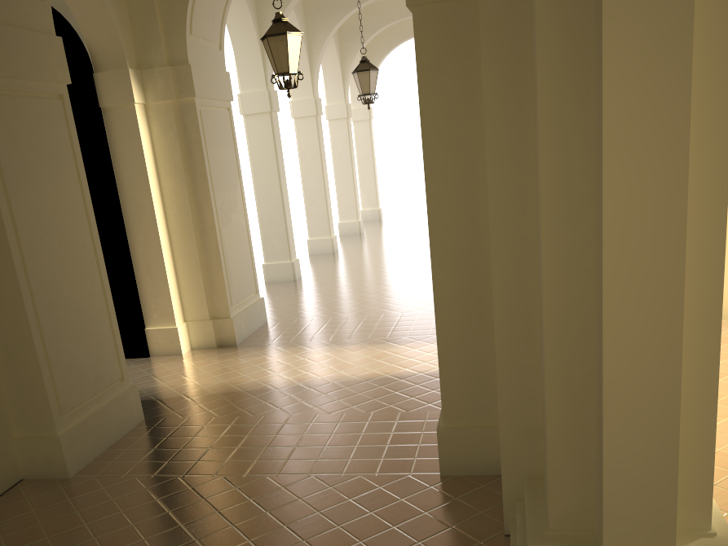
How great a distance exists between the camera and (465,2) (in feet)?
17.0

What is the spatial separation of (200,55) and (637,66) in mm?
8612

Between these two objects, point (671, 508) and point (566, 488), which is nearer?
point (671, 508)

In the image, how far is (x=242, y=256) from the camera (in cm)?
1157

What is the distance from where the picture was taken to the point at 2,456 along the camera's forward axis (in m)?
6.39

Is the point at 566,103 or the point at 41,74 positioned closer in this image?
the point at 566,103

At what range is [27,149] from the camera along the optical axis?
6615mm

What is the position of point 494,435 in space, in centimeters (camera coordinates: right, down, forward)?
(106, 131, 567)

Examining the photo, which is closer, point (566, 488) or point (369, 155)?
point (566, 488)

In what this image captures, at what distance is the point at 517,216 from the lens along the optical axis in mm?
4396

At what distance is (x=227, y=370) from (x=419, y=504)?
15.8ft

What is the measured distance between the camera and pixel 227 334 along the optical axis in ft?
35.6

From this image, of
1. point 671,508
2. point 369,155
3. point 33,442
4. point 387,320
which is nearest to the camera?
point 671,508

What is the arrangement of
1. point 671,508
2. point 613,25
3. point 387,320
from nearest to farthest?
point 613,25
point 671,508
point 387,320

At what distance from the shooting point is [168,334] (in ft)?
34.8

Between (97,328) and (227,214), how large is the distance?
4.06m

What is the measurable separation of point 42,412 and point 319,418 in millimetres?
2686

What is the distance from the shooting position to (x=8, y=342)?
6.41 m

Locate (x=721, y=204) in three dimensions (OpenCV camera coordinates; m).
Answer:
(1.69, -0.32, 3.46)

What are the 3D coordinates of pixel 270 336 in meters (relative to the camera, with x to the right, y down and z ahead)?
(-1.48, 0.99, 11.23)

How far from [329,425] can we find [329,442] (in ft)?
1.41

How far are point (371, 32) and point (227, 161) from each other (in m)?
12.5

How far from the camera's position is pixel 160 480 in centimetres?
628
